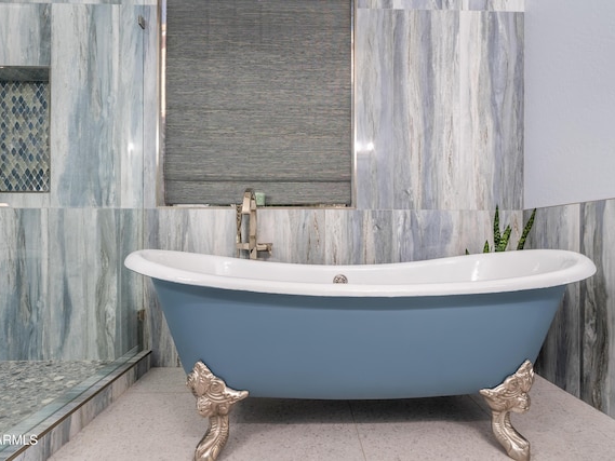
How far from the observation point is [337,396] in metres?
1.19

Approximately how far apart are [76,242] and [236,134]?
0.86 metres

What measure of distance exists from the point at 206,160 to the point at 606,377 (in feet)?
6.13

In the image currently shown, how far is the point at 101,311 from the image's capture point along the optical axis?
1.66 meters

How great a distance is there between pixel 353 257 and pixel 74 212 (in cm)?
125

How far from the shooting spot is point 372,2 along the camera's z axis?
77.7 inches

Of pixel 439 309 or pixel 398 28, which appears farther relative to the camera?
pixel 398 28

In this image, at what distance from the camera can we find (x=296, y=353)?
44.1 inches

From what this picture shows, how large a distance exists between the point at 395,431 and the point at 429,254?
922 millimetres

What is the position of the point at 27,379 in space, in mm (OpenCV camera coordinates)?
(-1002, 534, 1410)

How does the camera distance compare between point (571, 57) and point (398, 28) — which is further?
point (398, 28)

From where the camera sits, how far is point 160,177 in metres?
1.92

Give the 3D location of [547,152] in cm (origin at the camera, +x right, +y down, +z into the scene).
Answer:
(109, -35, 179)

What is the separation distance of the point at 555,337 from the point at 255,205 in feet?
4.63

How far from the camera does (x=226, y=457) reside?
1.14 metres

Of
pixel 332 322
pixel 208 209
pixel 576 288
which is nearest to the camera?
pixel 332 322

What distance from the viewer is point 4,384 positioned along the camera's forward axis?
4.44 ft

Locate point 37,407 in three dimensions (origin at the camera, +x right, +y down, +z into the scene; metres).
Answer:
(-0.84, 0.55, 1.22)

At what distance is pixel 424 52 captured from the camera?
198 cm

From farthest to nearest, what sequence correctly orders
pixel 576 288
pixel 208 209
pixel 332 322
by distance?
pixel 208 209 > pixel 576 288 > pixel 332 322

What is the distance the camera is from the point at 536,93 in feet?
6.18

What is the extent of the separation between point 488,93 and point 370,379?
62.4 inches

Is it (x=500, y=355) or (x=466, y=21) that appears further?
(x=466, y=21)
